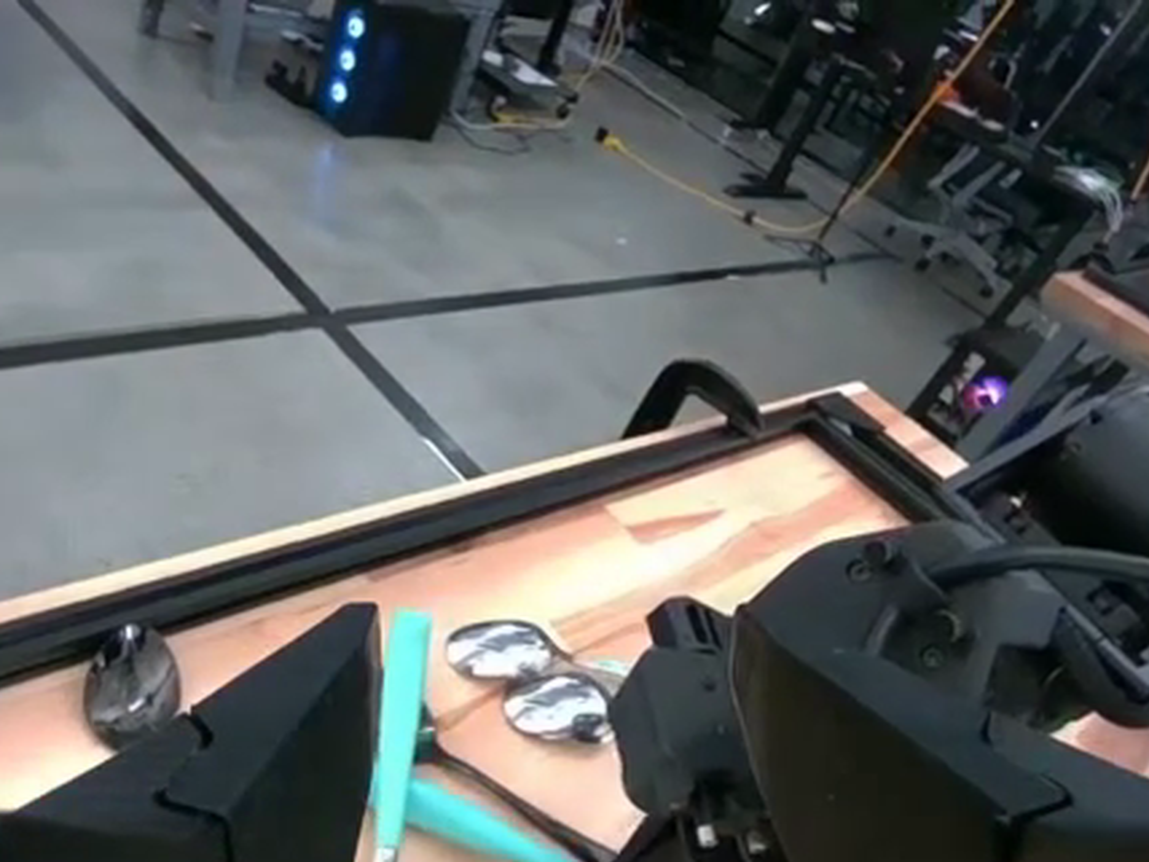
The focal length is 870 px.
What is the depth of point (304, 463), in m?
1.805
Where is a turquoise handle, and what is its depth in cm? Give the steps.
Position in the image: (412, 627)
Edges: (385, 848), (411, 610)
Size in pixels = √((411 - 385)² + (848 - 610)²) = 239 px
True size ≈ 11.2 cm
Distance from the camera = focal length × true size / size in pixels = 870 × 11.2 / 239 = 40.8 cm
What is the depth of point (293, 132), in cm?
309.6
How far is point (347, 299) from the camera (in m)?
2.358
